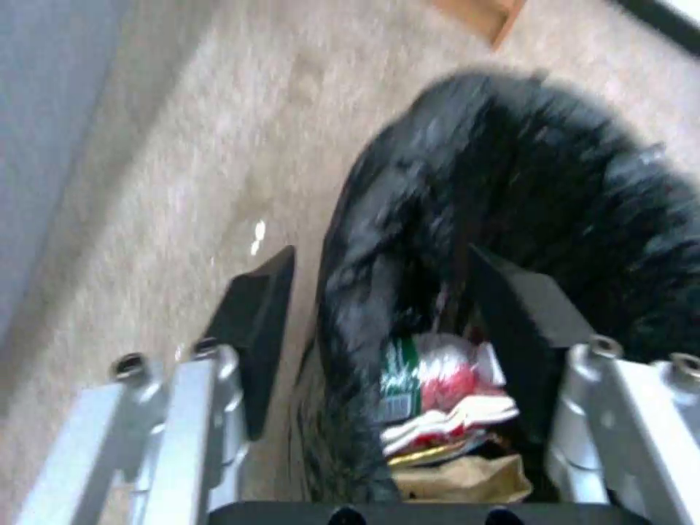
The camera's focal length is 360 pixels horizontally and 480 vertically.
the spot at pixel x=104, y=237 camera depth:
0.369 m
the spot at pixel x=41, y=348 camera depth:
0.326 m
the spot at pixel x=53, y=430 camera depth:
0.310 m
the spot at pixel x=304, y=249 camera depth:
0.428 m
the spot at pixel x=374, y=55 camera depth:
0.565 m
